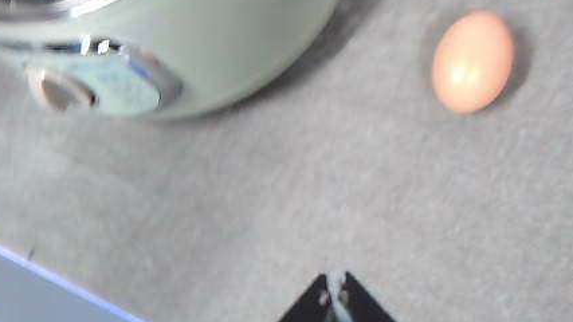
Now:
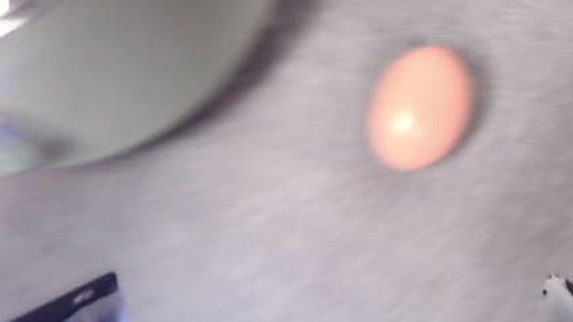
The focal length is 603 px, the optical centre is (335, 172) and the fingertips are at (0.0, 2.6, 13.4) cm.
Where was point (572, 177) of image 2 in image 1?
out of view
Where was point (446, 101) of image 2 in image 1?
[495, 58]
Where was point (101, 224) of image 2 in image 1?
[201, 169]
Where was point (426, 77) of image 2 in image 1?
[478, 36]
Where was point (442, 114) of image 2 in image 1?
[492, 68]
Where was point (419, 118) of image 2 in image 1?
[473, 71]
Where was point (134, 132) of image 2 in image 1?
[233, 84]
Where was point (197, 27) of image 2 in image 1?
out of view
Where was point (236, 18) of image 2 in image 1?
out of view
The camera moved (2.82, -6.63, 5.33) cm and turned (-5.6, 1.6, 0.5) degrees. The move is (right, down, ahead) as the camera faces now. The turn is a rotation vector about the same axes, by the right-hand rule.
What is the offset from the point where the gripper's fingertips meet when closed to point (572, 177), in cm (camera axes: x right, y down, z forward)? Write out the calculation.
In image 1: out of view, so can't triangulate
Depth ≈ 28.2 cm
Right of the camera = (x - centre x) × depth / focal length = (572 - 335) × 28.2 / 603 = 11.1 cm
Down from the camera = (y - centre y) × depth / focal length = (177 - 172) × 28.2 / 603 = 0.2 cm
Offset = (right, down, depth) - fingertips = (11.1, 0.2, 28.2) - (0.0, 2.6, 13.4) = (11.1, -2.4, 14.8) cm
Between the fingers? no
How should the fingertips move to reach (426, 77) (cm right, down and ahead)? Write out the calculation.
In image 1: (478, 36)
Lens distortion: small
With the camera's turn undone = (478, 36) rotated by (5.6, -1.6, -0.5) degrees = (463, -28)
Shift in y = -28 - 77 = -105 px
Pixels from centre = -28 - 172 = -200 px
Depth = (focal length × move down - pixels from centre × move ahead) / shift = (603 × (-6.63) - (-200) × 5.33) / (-105) = (-3997.89 - (-1066)) / (-105) = -2931.89 / (-105) = 27.9 cm
Right of the camera = (x - centre x) × depth / focal length = (426 - 335) × 27.9 / 603 = 4.2 cm
Down from the camera = (y - centre y) × depth / focal length = (77 - 172) × 27.9 / 603 = -4.4 cm
Offset = (right, down, depth) - fingertips = (4.2, -4.4, 27.9) - (0.0, 2.6, 13.4) = (4.2, -7.0, 14.5) cm
Between the fingers? no
